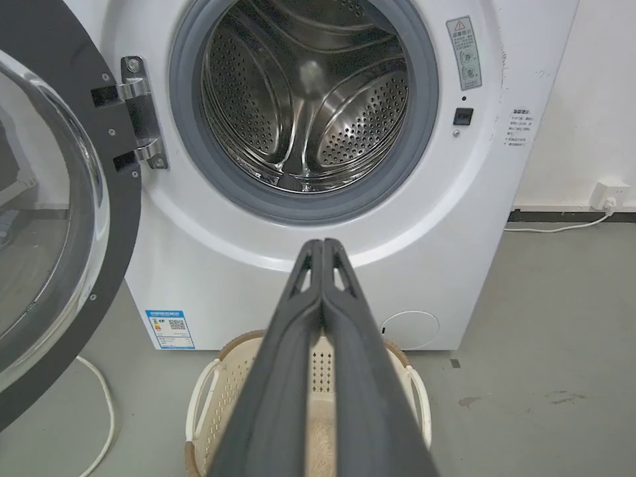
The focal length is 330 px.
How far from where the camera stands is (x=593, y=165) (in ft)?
3.13

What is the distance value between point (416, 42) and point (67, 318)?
44.8 cm

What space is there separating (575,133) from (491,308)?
2.001ft

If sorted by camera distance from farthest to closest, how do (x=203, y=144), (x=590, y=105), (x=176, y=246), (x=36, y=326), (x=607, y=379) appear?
(x=590, y=105)
(x=607, y=379)
(x=176, y=246)
(x=203, y=144)
(x=36, y=326)

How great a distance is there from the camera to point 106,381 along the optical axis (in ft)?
2.04

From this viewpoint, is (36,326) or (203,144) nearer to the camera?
(36,326)

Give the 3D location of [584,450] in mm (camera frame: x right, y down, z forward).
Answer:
(440, 352, 503)

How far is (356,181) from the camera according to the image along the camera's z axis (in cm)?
47.9

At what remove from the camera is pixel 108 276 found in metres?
0.39

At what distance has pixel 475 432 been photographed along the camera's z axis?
0.54m

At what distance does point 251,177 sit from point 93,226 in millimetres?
231

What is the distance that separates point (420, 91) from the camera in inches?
15.18

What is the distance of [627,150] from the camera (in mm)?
924

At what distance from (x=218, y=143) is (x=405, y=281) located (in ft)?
1.18

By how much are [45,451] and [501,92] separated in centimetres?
85.8

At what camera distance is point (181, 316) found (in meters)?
0.59

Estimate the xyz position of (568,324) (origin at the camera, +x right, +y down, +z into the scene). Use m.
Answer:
(0.577, 0.201, 0.716)

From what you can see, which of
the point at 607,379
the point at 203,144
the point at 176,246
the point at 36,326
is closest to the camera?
the point at 36,326

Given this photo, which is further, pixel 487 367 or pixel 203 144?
pixel 487 367

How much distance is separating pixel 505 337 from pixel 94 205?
2.534 ft

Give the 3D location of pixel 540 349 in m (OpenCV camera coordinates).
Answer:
(0.471, 0.238, 0.666)

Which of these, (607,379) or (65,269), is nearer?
(65,269)

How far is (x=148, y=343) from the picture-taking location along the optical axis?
2.277ft
